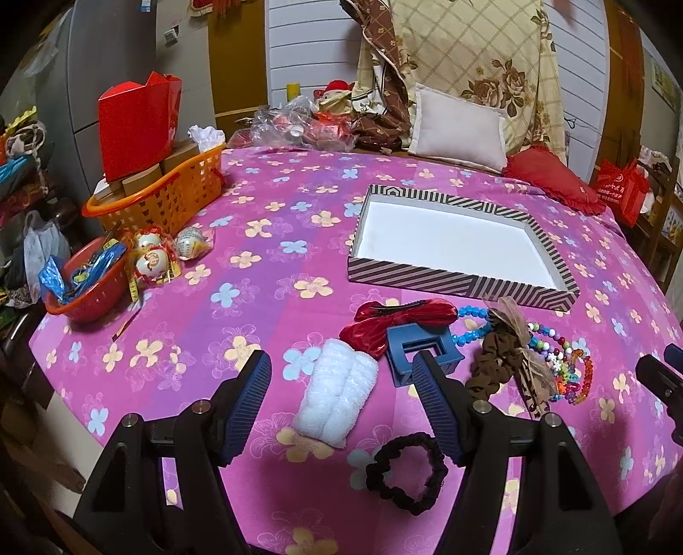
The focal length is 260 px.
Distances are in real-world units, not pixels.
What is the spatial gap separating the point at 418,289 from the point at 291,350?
0.16m

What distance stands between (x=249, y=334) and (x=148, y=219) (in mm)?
280

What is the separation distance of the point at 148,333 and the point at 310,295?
210mm

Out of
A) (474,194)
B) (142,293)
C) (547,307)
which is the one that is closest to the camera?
(547,307)

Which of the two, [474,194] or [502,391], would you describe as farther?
[474,194]

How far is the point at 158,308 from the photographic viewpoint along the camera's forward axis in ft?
0.92

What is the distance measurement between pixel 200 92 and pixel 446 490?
67.95 inches

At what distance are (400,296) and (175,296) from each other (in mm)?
288

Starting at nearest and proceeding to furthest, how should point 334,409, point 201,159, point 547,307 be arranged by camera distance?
point 334,409
point 547,307
point 201,159

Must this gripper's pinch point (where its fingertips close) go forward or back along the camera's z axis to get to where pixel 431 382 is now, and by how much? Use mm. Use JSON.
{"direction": "back", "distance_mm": 41}

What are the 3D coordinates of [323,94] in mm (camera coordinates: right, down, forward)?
(-81, -855, 935)

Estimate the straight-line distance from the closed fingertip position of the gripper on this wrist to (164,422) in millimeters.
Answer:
89

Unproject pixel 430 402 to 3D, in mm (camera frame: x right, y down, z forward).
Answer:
(33, 43, 88)

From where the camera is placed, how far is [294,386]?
0.718 feet

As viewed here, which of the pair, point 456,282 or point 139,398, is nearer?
point 139,398

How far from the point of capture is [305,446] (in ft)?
0.59

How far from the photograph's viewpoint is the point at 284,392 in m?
0.21

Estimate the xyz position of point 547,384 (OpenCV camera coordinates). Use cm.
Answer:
(19.1, 9.1, 17.6)

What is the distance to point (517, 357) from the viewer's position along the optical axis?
0.20 meters

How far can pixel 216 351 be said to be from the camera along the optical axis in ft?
0.79

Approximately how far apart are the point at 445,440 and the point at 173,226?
49.7 centimetres

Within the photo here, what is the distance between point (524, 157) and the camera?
72.8cm

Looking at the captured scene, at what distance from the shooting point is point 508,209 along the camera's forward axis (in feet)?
1.35

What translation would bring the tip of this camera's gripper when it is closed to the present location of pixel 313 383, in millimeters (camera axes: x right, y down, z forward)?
(-20, 34, 48)

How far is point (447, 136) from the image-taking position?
812 millimetres

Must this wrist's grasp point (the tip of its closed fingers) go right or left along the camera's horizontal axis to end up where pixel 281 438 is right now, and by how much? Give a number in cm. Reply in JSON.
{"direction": "left", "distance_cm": 4.8}

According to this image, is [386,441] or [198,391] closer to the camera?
[386,441]
